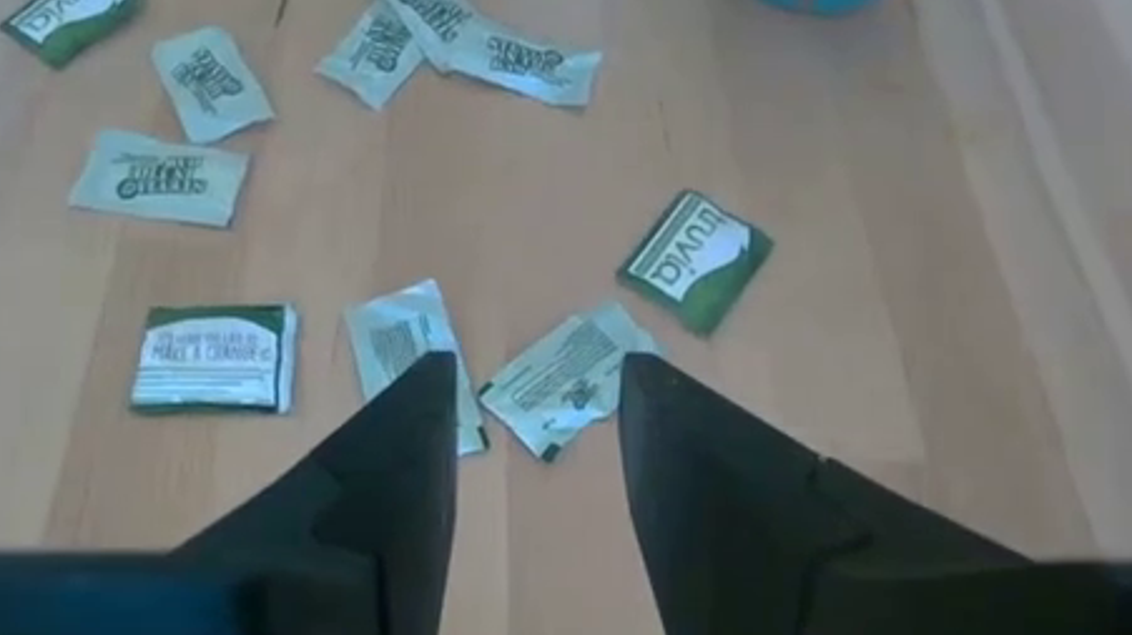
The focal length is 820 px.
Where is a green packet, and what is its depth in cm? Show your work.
Location: (219, 350)
Opposite edges: (141, 358), (294, 358)
Size in pixels = 294 − 141 = 153 px
Actual size ≈ 5.2 cm
Depth = focal length × actual size / size in pixels = 820 × 5.2 / 153 = 27.9 cm
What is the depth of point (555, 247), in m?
0.305
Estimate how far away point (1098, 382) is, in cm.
28.6
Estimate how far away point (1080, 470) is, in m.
0.270
